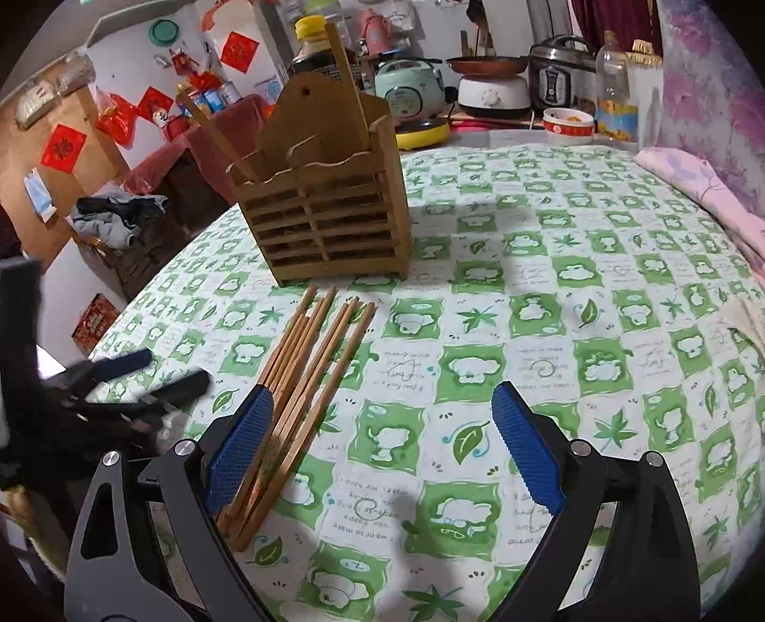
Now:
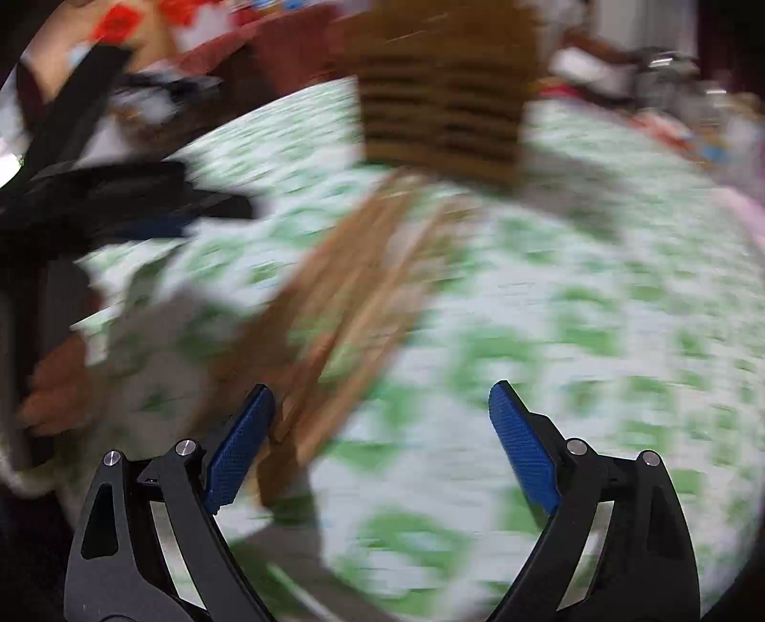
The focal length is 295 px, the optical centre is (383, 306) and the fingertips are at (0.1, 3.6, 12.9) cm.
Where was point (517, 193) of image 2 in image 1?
[405, 274]
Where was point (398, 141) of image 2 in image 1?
[300, 262]
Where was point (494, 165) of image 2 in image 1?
[379, 259]
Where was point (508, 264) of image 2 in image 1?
[398, 347]
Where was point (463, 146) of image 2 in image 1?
[351, 251]
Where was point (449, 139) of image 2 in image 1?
[337, 249]
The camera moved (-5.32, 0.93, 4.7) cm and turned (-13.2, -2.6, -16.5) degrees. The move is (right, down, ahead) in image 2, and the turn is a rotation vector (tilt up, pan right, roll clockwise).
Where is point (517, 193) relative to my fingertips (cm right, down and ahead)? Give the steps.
In image 1: (405, 274)
Lens distortion: too large to triangulate
Depth by eye ≈ 19.5 cm
Right of the camera ≈ 10.1 cm
Down from the camera ≈ -8.6 cm
From the fingertips = (right, down, depth) - fingertips = (10.1, -8.6, 19.5) - (0.1, 3.6, 12.9) = (10.0, -12.2, 6.6) cm
If I closed now, would that point be between the fingertips? no
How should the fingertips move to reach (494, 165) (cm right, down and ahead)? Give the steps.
In image 1: (379, 259)
Lens distortion: too large to triangulate
Depth by eye ≈ 18.7 cm
Right of the camera ≈ 8.1 cm
Down from the camera ≈ -10.3 cm
From the fingertips = (right, down, depth) - fingertips = (8.1, -10.3, 18.7) - (0.1, 3.6, 12.9) = (8.0, -13.9, 5.8) cm
If I closed now, would that point be between the fingertips? no
